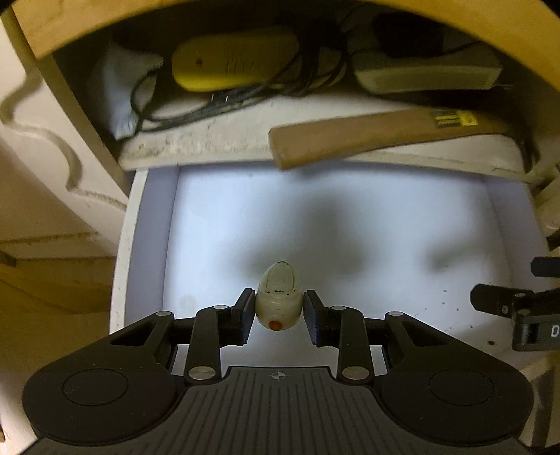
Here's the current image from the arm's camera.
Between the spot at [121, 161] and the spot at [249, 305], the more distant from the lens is the spot at [121, 161].
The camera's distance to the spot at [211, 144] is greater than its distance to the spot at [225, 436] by 110 millimetres.
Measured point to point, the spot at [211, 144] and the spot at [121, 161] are 64 millimetres apart.
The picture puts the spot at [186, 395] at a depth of 51 millimetres.
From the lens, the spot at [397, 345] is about 70 millimetres away.
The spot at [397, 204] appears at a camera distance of 215 millimetres.
